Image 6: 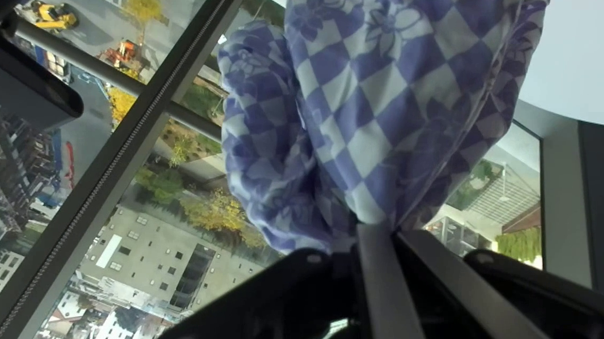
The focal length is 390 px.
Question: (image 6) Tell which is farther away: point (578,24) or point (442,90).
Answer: point (578,24)

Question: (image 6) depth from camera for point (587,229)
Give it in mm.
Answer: 1525

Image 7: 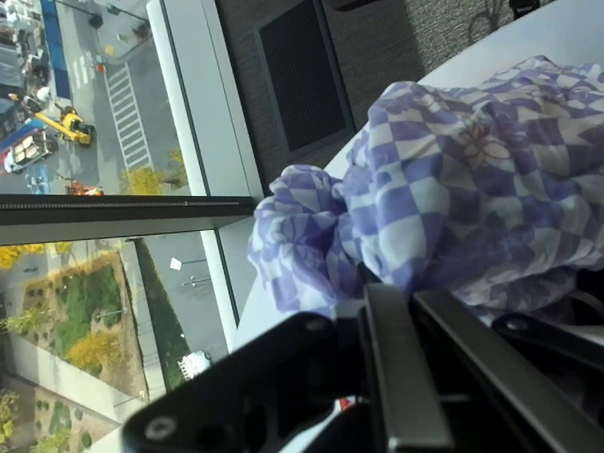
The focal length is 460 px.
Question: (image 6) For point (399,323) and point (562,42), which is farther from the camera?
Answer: point (562,42)

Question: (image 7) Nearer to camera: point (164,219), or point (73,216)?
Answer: point (73,216)

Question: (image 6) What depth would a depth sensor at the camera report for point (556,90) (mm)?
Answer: 801

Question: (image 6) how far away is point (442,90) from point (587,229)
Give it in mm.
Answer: 1780

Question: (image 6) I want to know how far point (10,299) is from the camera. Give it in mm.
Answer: 670

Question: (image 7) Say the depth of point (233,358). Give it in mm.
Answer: 102

